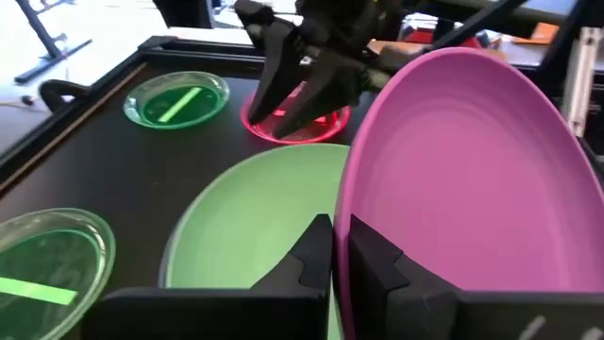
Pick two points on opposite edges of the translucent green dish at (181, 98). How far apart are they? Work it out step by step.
Real size ~ 15.2 cm
Edges: (125, 100), (226, 100)
Apparent size = 226 - 125 = 101 px
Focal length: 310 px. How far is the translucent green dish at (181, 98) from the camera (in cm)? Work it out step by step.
Depth = focal length * real size / apparent size = 310 * 15.2 / 101 = 46.7 cm
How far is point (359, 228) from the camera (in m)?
0.09
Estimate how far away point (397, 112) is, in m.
0.12
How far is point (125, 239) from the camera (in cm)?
31.4
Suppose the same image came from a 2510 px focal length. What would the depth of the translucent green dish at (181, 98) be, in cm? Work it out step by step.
Depth = focal length * real size / apparent size = 2510 * 15.2 / 101 = 377.7 cm
